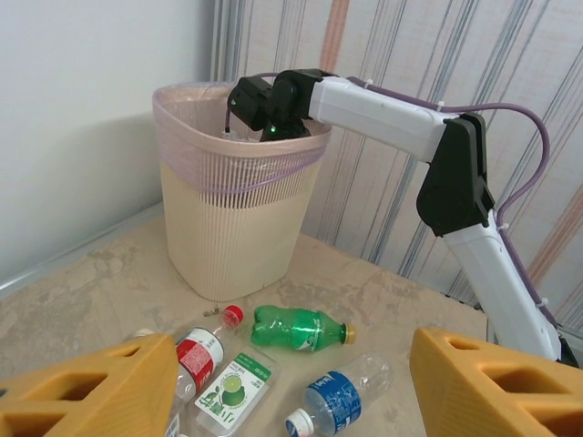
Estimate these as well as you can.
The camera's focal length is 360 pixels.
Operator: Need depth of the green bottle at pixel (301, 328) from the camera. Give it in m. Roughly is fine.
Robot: Around 0.53 m.
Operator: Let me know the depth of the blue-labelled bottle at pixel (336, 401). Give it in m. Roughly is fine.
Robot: Maybe 0.43 m.
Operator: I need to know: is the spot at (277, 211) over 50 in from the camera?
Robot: Nope.
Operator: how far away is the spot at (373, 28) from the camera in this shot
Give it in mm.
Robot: Looks like 663 mm.
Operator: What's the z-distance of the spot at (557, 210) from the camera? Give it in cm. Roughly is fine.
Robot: I'd estimate 64 cm.
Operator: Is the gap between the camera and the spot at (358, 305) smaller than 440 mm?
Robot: Nope.
